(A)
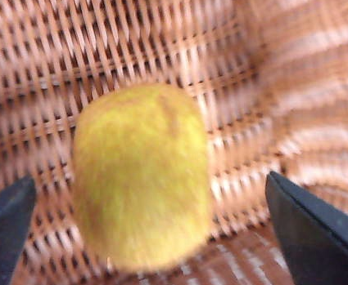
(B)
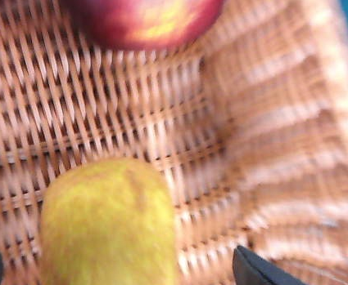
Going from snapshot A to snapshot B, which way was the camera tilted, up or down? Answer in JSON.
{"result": "up"}
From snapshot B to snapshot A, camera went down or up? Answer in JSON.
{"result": "down"}
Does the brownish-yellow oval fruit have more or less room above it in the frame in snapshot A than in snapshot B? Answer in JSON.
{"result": "less"}
